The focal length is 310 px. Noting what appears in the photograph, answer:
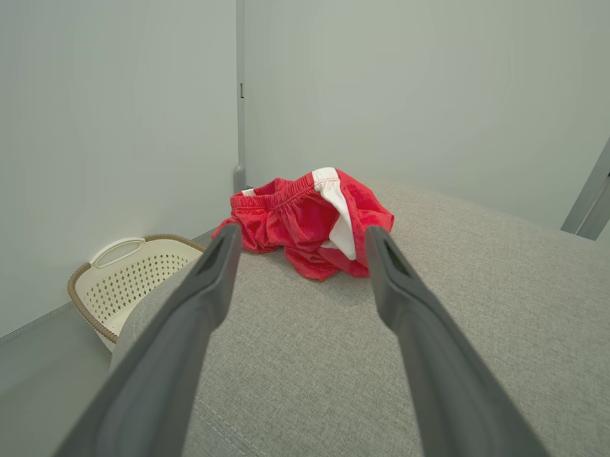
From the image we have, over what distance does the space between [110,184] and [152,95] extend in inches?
7.69

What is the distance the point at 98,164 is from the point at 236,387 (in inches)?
20.34

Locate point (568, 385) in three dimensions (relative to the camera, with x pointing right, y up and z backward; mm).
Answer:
(201, -120, -238)

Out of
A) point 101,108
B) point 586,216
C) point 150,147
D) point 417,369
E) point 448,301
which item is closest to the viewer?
point 417,369

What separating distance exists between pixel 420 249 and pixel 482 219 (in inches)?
6.20

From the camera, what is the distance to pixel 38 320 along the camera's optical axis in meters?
0.563

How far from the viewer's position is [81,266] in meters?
0.593

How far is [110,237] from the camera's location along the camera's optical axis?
24.72 inches

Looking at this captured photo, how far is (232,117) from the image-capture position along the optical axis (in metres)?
0.794

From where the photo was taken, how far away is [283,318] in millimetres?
278

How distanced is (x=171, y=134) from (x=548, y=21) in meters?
0.817

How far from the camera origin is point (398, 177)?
88.9cm

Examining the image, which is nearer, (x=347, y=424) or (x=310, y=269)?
(x=347, y=424)

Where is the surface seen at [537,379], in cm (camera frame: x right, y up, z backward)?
(17.8, -11.7, -24.1)

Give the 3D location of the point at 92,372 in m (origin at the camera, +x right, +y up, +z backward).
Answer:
(-0.378, -0.257, -0.534)

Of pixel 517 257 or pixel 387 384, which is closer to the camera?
pixel 387 384

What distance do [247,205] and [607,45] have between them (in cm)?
76.9

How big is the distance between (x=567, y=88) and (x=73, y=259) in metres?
1.060

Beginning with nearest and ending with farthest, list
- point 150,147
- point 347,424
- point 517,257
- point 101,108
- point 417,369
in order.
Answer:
point 417,369 → point 347,424 → point 517,257 → point 101,108 → point 150,147

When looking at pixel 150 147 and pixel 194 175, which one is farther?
pixel 194 175

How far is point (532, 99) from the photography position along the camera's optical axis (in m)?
0.675

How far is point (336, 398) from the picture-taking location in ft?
0.751

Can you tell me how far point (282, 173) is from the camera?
3.532 feet
